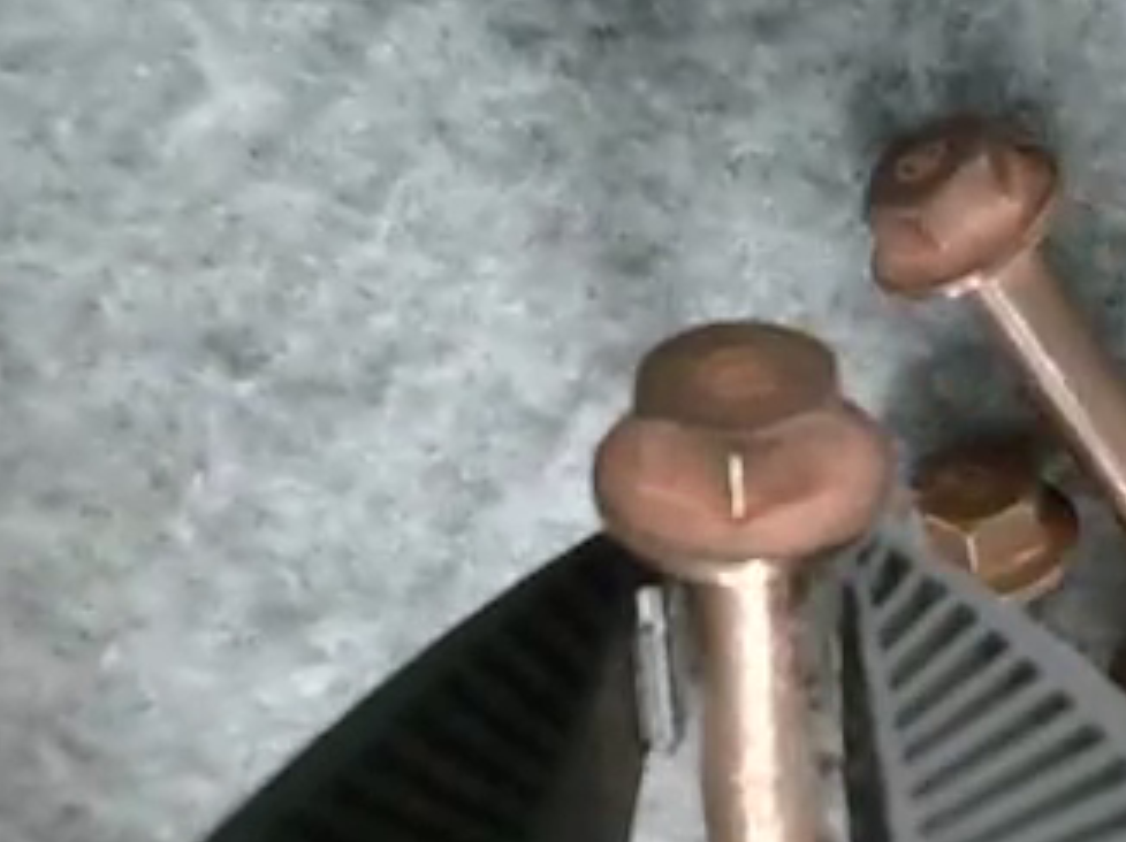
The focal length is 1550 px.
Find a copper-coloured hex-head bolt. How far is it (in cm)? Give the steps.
Position in the image: (1003, 522)
Endpoints: (949, 450), (1047, 592)
Size in the image = √((1047 − 949)² + (592 − 450)²) = 173 px
Real size ≈ 1.8 cm
Depth = focal length × real size / size in the image = 1550 × 1.8 / 173 = 16.1 cm
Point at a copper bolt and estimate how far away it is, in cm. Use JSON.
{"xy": [961, 194], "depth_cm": 14.8}
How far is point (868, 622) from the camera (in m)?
0.11
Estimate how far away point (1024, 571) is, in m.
0.17
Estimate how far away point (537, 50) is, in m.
0.16
